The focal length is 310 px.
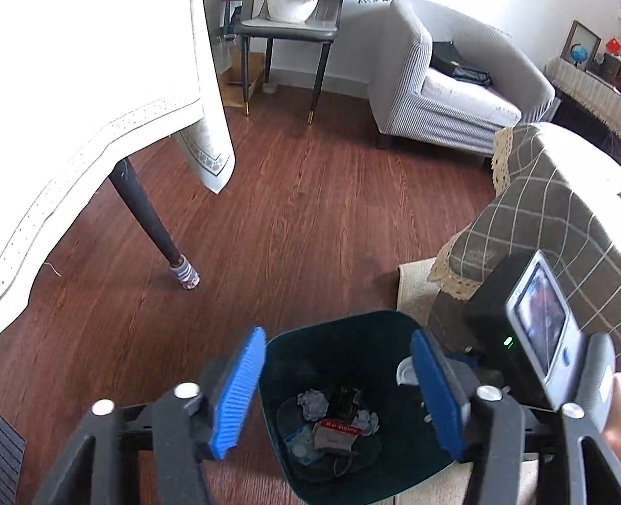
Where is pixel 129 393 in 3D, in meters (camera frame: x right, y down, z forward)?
(-0.385, 0.291, 0.515)

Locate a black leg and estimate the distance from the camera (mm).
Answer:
(150, 220), 505 mm

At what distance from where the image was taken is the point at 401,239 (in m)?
0.881

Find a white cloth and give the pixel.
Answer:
[64, 96]

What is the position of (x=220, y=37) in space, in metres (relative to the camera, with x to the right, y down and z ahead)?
(-0.940, -2.113, 2.422)

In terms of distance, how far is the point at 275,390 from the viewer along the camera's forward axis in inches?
19.19

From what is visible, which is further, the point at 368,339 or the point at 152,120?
the point at 368,339

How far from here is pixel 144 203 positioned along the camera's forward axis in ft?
1.570

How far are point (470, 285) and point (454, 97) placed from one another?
35.38 inches

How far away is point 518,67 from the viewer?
3.105 feet

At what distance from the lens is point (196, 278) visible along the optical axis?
0.702 meters

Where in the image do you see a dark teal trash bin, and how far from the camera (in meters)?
(370, 331), 0.421 meters

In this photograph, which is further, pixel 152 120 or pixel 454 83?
pixel 454 83

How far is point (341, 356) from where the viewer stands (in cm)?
47.8

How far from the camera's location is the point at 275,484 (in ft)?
1.475

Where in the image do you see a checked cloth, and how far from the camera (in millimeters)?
(565, 231), 234 millimeters

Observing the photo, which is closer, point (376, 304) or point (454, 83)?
point (376, 304)

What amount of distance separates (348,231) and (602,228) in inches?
28.04

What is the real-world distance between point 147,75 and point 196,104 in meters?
0.090

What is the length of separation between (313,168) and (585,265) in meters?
0.956

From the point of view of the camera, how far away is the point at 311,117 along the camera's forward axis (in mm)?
1263
